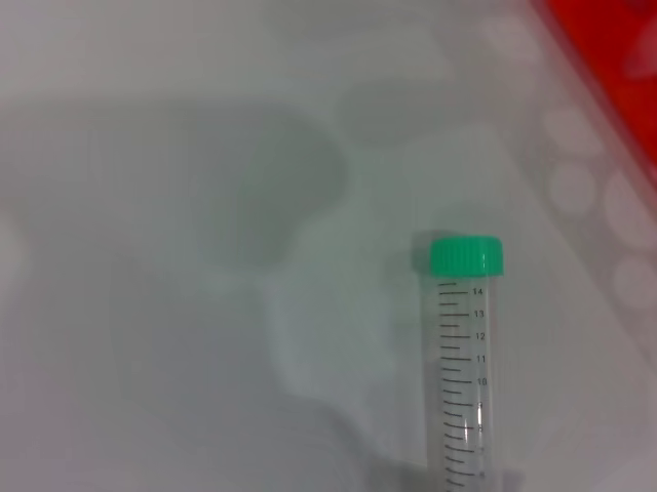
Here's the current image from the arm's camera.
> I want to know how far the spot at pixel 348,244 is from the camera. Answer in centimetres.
21
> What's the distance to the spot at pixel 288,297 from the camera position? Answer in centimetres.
20
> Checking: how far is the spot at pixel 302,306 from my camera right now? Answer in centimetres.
20
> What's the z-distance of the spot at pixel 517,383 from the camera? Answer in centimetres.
21
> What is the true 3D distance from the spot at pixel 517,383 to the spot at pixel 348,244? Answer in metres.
0.07
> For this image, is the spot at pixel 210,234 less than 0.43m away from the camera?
Yep.
